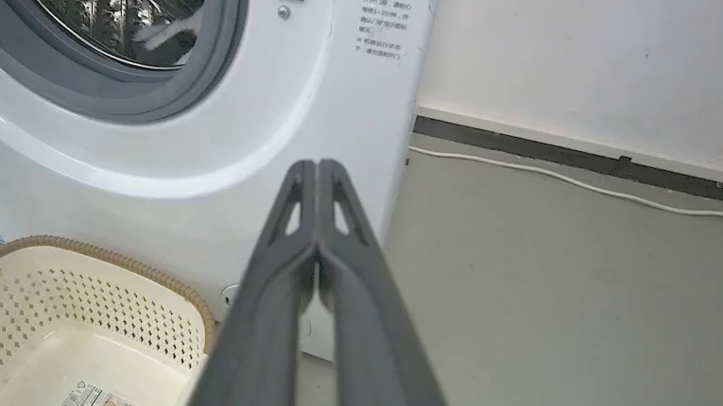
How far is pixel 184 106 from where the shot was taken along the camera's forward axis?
41.0 cm

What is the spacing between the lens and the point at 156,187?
1.557ft

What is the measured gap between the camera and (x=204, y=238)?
0.49 m

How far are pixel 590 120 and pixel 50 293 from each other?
2.891 ft

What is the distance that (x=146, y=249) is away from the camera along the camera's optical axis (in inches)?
21.16

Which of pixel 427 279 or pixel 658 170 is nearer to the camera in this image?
pixel 427 279

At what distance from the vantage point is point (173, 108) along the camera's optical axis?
16.22 inches

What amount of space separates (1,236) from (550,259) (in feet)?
2.76

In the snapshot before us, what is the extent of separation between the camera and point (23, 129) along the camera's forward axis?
49.1cm

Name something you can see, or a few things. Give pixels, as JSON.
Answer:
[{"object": "white cable", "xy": [602, 192]}]

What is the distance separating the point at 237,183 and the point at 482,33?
1.818 feet

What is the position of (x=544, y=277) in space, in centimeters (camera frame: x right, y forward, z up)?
(28.4, 77.2, -11.3)

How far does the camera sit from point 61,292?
56.4cm

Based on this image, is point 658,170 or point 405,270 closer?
point 405,270

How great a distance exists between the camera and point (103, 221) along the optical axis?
20.71 inches

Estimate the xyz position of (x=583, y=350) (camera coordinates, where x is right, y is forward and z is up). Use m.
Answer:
(0.308, 0.697, -0.205)

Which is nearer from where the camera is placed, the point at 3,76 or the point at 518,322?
the point at 3,76

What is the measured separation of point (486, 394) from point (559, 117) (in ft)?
1.62
